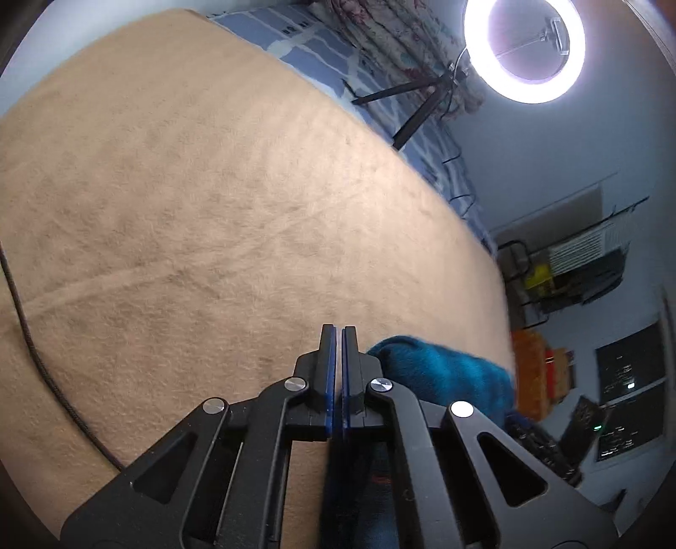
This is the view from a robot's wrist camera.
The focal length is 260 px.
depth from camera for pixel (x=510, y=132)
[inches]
54.4 in

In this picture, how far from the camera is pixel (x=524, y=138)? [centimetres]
138.4 cm

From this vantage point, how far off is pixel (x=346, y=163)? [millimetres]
273 mm

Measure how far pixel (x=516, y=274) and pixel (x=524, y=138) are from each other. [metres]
1.136 m

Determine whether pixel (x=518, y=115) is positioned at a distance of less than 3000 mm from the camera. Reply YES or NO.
YES

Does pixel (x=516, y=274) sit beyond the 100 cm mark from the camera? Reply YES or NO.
YES

